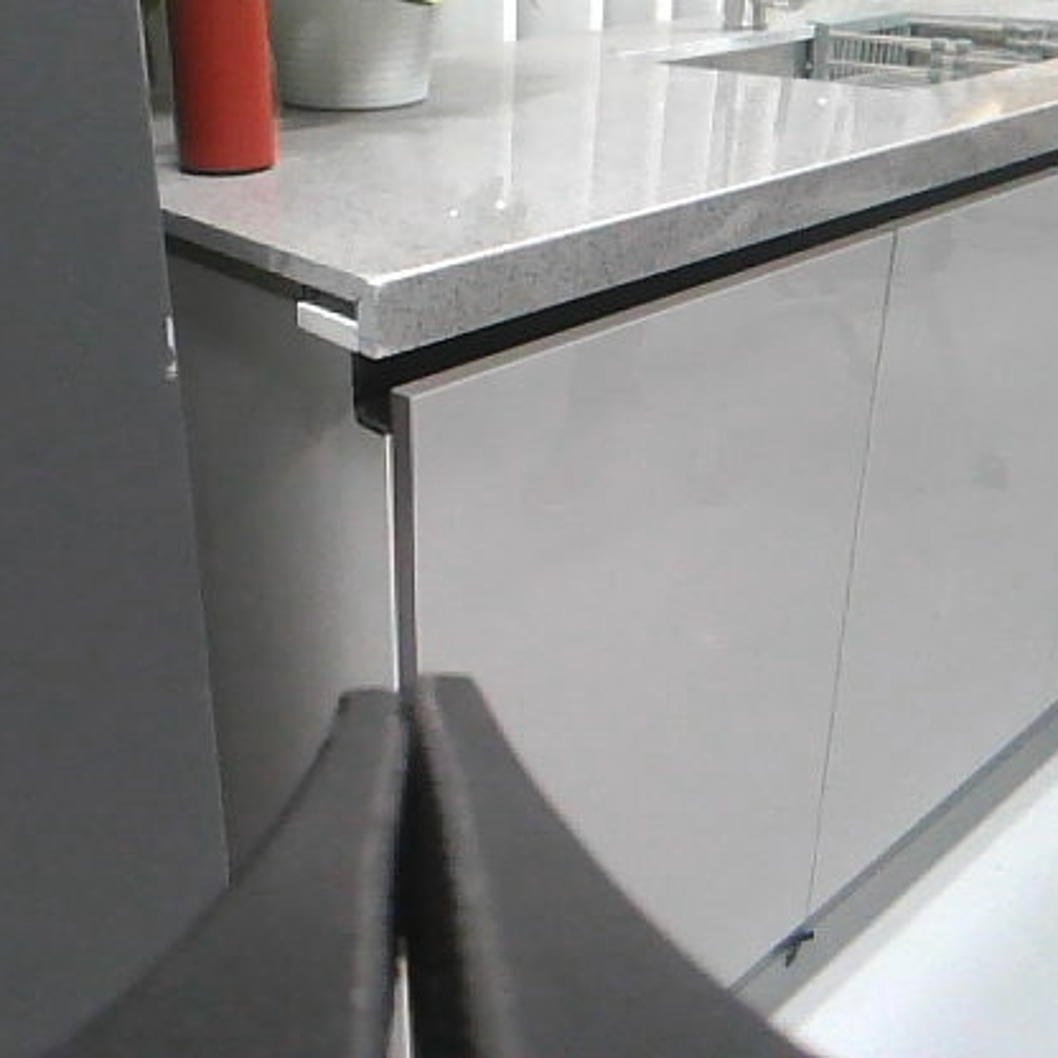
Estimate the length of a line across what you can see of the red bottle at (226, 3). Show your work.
True span ≈ 6.6 cm
Edges: (168, 8), (267, 1)
Apparent span = √((267 - 168)² + (8 - 1)²) = 99 px
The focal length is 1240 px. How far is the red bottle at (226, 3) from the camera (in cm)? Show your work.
Distance from the camera = focal length × true span / apparent span = 1240 × 6.6 / 99 = 82.7 cm
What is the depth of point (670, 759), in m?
0.997
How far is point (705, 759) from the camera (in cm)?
103.8
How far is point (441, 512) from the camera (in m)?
0.737
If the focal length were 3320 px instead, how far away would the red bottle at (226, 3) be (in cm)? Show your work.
Distance from the camera = focal length × true span / apparent span = 3320 × 6.6 / 99 = 221.3 cm
